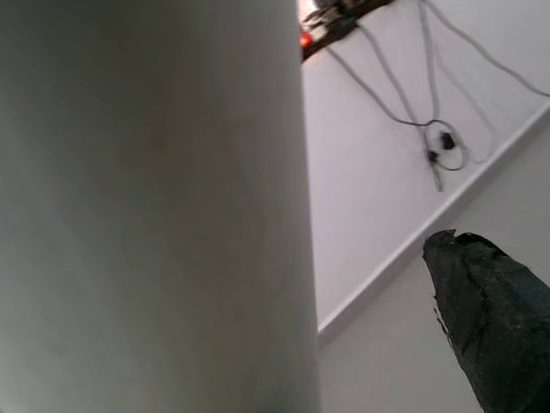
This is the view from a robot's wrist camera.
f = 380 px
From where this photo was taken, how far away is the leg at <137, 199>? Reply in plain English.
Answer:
The scene depth at the leg at <137, 199> is 5.9cm.
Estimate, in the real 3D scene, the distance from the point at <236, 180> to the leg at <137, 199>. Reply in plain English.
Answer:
The leg at <137, 199> lies at a distance from the point at <236, 180> of about 1.7cm.
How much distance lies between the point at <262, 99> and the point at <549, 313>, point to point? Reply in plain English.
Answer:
The real-world distance between the point at <262, 99> and the point at <549, 313> is approximately 6.1cm.
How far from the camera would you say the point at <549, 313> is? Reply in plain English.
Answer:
The point at <549, 313> has a depth from the camera of 6.6cm.
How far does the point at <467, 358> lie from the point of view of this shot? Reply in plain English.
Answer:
Looking through the camera, the point at <467, 358> is about 7.7cm away.
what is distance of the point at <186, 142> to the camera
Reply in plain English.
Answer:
The point at <186, 142> appears at a camera distance of 5.9cm.
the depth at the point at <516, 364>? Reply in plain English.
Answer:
The point at <516, 364> lies at roughly 6.8cm from the camera.
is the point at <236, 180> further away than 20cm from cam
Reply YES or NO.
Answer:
NO
